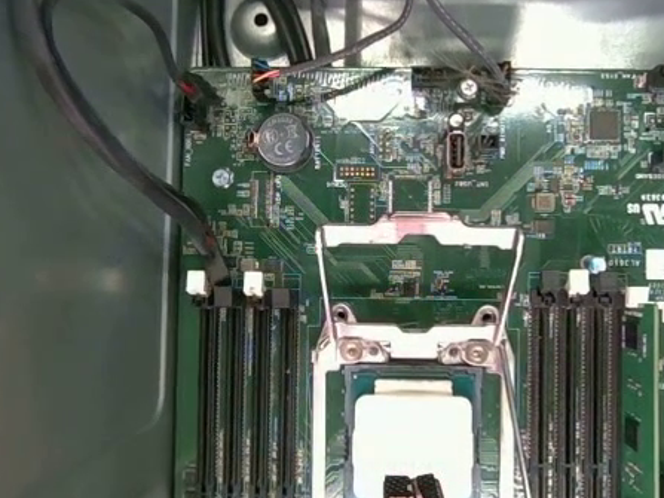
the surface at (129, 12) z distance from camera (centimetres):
19.7
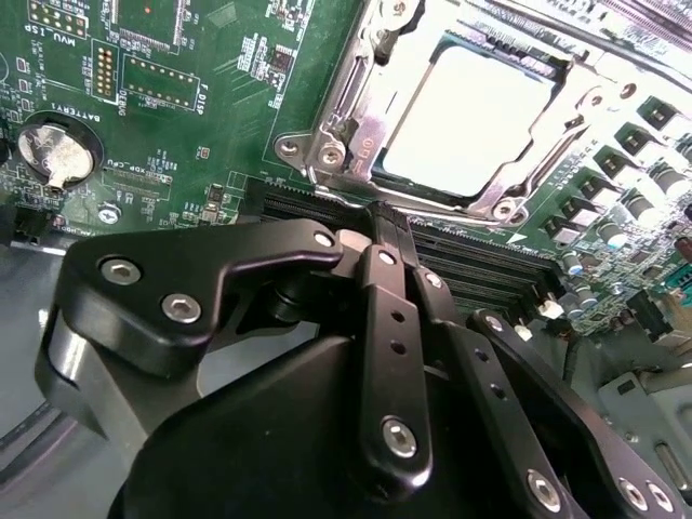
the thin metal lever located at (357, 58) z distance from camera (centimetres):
11.5
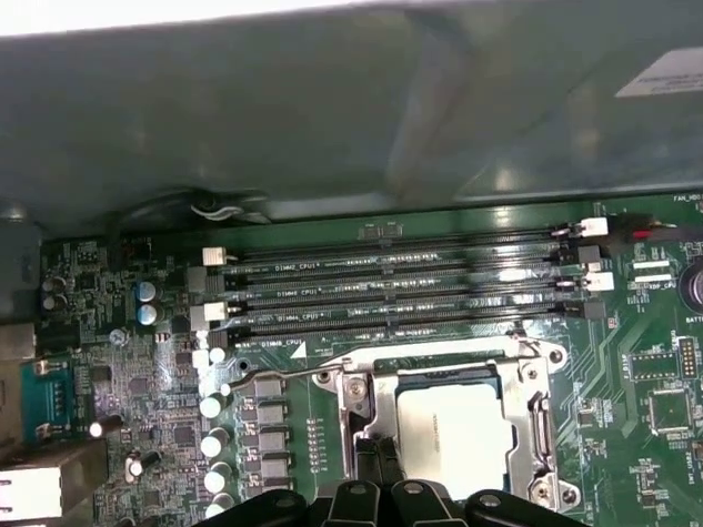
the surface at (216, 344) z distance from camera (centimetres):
15.9
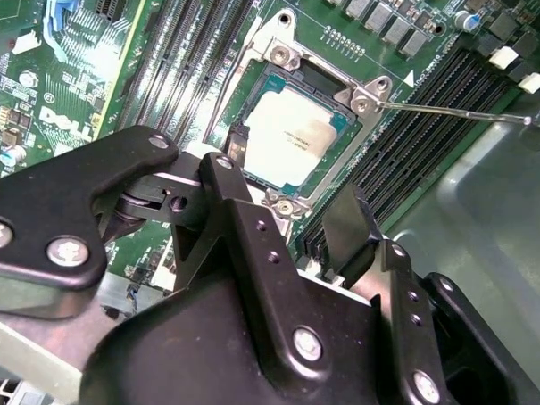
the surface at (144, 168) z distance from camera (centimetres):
9.2
